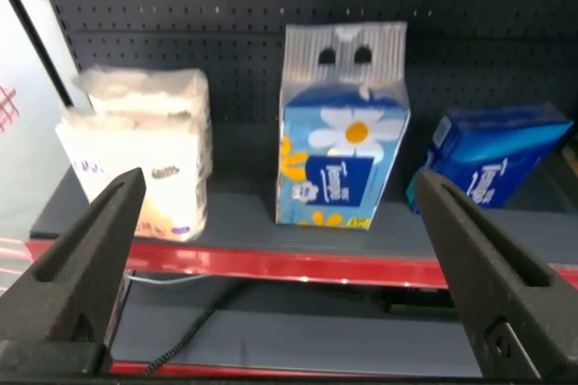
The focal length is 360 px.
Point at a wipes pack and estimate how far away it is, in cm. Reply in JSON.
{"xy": [345, 112], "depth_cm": 37.2}
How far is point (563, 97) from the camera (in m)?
0.598
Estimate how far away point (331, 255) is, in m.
0.481
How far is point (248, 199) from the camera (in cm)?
54.4
